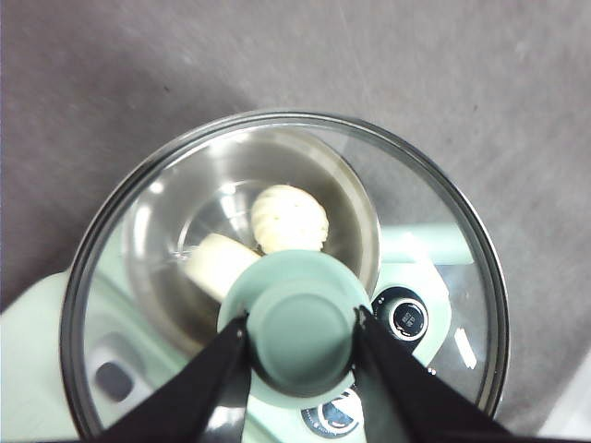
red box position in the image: Not in view
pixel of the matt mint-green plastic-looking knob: [304, 327]
